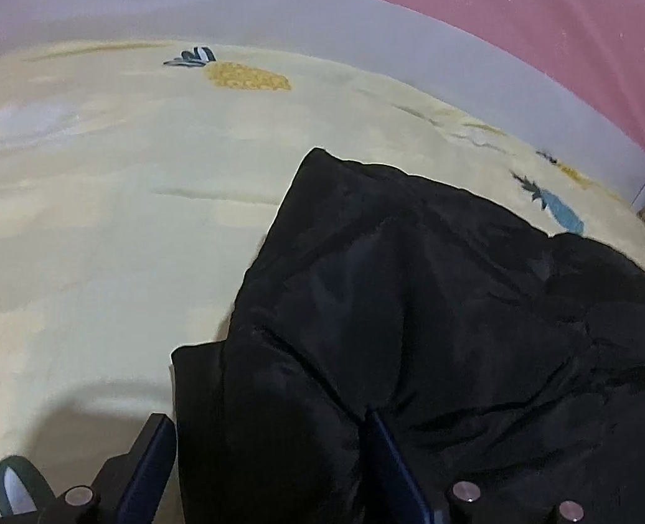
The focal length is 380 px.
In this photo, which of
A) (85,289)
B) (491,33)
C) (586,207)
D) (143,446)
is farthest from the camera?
(586,207)

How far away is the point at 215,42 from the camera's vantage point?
1.710ft

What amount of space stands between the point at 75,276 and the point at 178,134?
0.187 meters

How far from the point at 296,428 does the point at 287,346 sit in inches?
1.07

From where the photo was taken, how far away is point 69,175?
0.231 meters

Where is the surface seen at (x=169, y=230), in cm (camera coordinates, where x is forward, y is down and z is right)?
(22.0, -2.1, -9.2)

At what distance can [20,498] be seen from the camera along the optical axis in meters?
0.086

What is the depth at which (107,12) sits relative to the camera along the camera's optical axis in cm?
43.9

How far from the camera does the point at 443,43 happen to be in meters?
0.572

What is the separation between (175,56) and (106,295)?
0.445 m

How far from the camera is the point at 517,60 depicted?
59.4 centimetres

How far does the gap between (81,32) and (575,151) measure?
101.5 centimetres

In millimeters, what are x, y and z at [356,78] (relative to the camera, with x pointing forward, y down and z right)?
(570, -298, 62)

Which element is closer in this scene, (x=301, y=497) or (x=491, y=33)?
(x=301, y=497)

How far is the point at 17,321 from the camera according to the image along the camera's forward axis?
0.139 meters

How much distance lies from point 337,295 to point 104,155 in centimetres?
23.5

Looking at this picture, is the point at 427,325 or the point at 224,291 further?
the point at 224,291

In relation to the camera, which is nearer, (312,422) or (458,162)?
(312,422)

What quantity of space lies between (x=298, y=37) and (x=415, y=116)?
22.1 centimetres

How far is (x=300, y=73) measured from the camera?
0.526 metres

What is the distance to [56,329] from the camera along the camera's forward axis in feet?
0.476

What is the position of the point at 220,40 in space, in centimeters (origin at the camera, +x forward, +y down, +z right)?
(52.1, -35.6, -14.5)

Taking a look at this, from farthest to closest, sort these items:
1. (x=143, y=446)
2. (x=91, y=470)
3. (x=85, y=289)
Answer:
(x=85, y=289) > (x=91, y=470) > (x=143, y=446)
